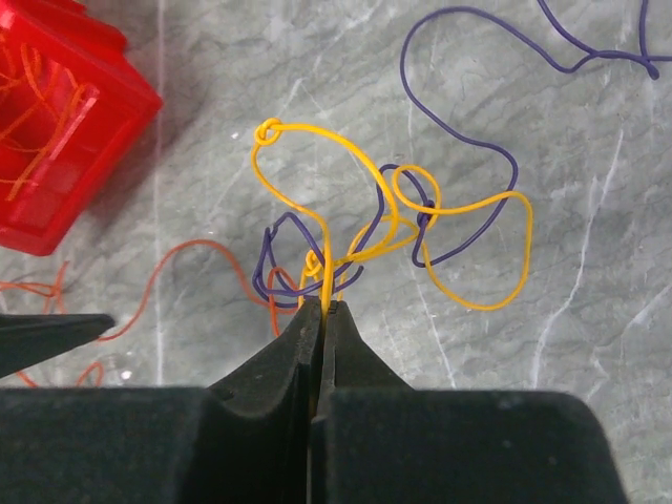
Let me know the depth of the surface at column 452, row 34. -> 0.21 metres
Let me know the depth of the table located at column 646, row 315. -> 0.20 metres
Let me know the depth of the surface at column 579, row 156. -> 0.20 metres
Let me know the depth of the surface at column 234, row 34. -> 0.24 metres
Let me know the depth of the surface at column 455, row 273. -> 0.22 metres
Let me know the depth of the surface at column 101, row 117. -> 0.22 metres
